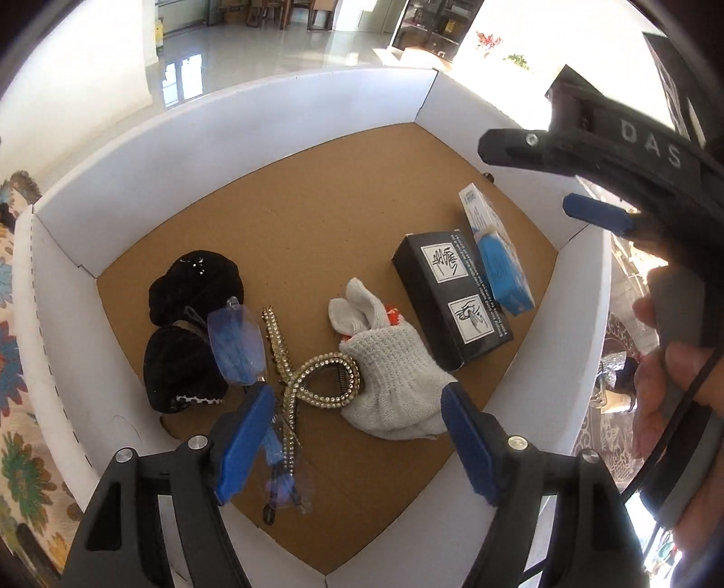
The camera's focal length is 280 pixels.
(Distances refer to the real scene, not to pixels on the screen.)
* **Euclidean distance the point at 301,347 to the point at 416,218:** 14.9 cm
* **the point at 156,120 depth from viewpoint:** 10.6 cm
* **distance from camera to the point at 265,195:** 20.3 cm
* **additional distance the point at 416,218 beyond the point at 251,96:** 8.8 cm
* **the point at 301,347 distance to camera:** 16.8 cm
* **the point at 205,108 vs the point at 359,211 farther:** the point at 359,211
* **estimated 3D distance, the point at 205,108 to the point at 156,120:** 3.5 cm
